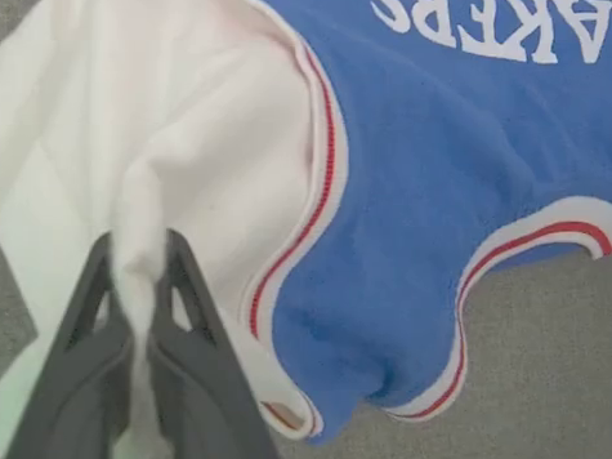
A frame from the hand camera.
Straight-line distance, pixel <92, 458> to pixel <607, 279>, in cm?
32.3 cm.
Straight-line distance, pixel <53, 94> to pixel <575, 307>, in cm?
26.7 cm.
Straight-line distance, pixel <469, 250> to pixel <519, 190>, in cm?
3.5 cm.
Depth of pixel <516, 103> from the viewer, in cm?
26.5 cm.
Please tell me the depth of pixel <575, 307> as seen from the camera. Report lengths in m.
0.322 m.
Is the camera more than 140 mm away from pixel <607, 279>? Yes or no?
Yes.
